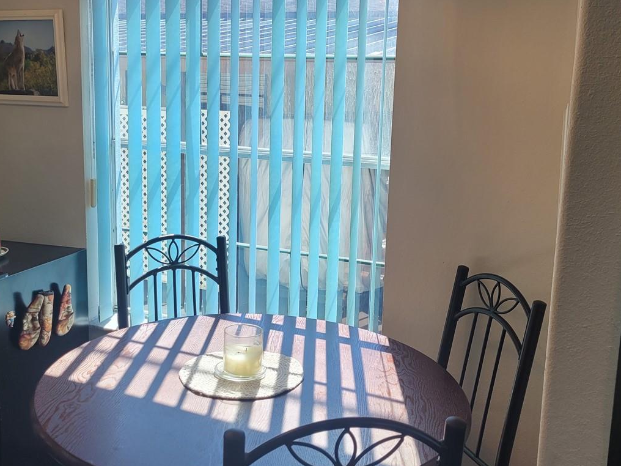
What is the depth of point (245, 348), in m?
1.833
